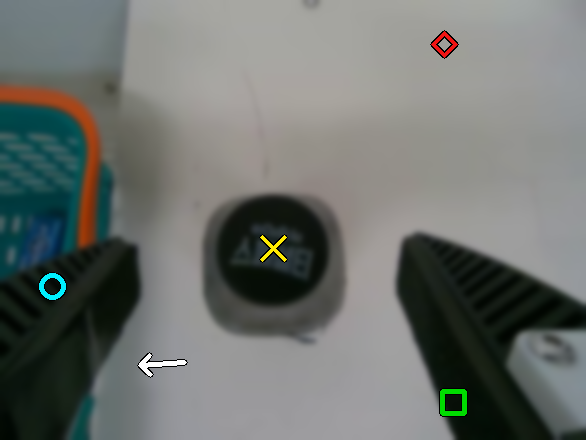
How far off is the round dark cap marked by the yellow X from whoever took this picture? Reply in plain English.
Depth: 0.120 m.
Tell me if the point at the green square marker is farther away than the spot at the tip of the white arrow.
no
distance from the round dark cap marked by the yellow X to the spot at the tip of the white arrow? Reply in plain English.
About 0.207 m.
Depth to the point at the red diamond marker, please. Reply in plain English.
The point at the red diamond marker sits about 0.333 m away.
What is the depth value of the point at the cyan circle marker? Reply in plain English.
0.090 m.
